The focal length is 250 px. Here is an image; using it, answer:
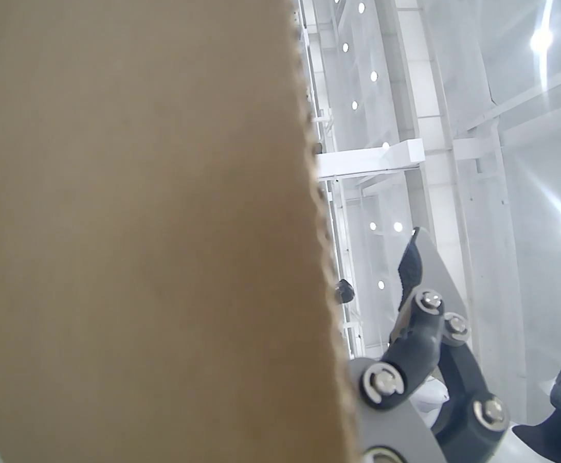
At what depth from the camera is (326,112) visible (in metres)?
6.421

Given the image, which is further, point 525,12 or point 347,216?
point 347,216

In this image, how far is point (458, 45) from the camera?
3.959 meters

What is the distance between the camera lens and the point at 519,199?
372.2 cm

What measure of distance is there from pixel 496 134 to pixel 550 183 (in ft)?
3.845

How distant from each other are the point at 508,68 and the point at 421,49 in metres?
1.738

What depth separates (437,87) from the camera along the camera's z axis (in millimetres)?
4516

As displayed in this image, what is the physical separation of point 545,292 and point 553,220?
47.75 inches

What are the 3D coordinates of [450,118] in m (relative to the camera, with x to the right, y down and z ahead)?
(3.356, -2.235, 4.480)

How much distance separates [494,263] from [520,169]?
172.8 cm

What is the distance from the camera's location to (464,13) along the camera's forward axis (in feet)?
12.066

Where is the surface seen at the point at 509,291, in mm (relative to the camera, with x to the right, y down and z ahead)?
(4096, 1096, 4088)

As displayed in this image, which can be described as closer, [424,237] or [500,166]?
[424,237]

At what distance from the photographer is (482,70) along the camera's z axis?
3.714 meters

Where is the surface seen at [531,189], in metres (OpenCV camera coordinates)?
(4.043, -0.666, 3.540)

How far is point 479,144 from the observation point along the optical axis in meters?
4.126

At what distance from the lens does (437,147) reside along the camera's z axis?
181.91 inches

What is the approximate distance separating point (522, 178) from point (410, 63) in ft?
9.755

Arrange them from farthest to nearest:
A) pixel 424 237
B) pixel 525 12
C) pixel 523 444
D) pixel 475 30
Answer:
pixel 475 30 → pixel 525 12 → pixel 523 444 → pixel 424 237

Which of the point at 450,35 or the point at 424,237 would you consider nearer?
the point at 424,237

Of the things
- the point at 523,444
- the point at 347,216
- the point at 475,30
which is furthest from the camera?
the point at 347,216

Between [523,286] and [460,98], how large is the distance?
3.578 meters

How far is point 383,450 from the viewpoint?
5.2 centimetres
